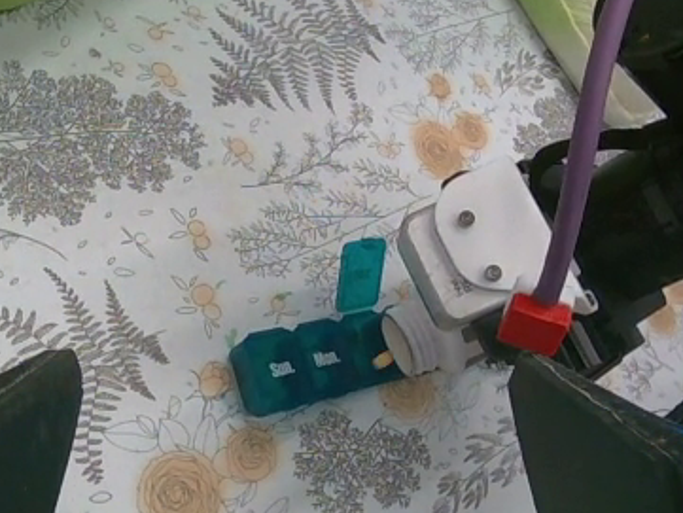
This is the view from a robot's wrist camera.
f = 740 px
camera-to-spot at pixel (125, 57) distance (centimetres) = 40.0
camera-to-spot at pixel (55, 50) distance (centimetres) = 37.9
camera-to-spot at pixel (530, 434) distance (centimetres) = 14.1
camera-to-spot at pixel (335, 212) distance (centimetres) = 43.9
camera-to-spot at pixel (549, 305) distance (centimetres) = 22.0
